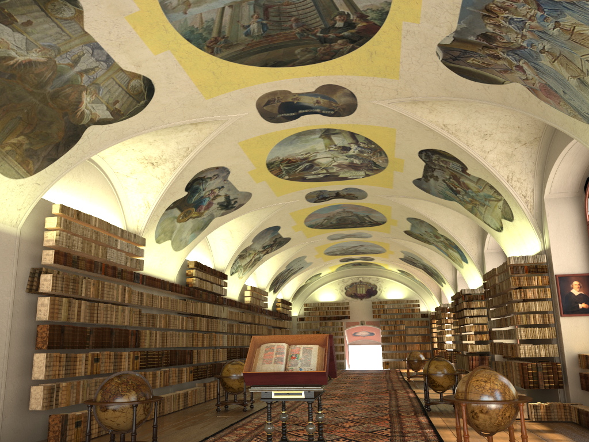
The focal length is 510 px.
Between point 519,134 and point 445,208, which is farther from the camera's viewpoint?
point 445,208

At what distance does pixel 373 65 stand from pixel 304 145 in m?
4.79

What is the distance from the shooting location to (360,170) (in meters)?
17.0

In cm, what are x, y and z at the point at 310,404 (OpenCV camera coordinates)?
(24, 261, 766)

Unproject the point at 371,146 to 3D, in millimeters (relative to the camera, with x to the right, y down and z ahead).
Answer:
(2218, -2446, 14729)

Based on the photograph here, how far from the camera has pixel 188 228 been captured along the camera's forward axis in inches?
666

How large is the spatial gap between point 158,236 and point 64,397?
6119 millimetres

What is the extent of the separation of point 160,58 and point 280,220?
12681mm

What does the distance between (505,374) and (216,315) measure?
35.5 ft

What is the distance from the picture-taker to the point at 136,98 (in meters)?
10.4

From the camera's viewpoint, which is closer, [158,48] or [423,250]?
[158,48]

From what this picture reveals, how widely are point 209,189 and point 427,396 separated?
869 cm

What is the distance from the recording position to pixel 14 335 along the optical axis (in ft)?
32.6

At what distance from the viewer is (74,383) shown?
1071cm

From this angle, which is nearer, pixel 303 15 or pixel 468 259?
pixel 303 15

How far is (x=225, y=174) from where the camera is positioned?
15.4 m

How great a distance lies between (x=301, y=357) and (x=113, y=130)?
6432 millimetres

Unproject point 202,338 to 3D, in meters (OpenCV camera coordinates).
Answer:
(-3.31, 3.86, 18.42)

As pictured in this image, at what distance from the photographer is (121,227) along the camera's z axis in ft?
47.1

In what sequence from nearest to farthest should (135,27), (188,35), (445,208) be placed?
1. (135,27)
2. (188,35)
3. (445,208)

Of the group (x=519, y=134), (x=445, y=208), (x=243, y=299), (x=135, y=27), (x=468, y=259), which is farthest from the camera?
(x=243, y=299)

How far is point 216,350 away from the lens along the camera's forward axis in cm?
1987

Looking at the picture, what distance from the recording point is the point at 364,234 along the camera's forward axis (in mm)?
27054
